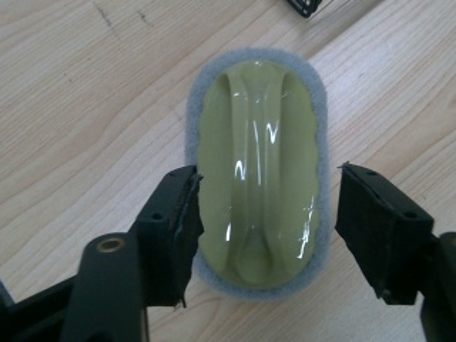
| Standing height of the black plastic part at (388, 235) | 9.2 cm |
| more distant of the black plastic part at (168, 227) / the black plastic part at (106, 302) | the black plastic part at (168, 227) |
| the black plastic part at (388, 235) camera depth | 9.2 cm |
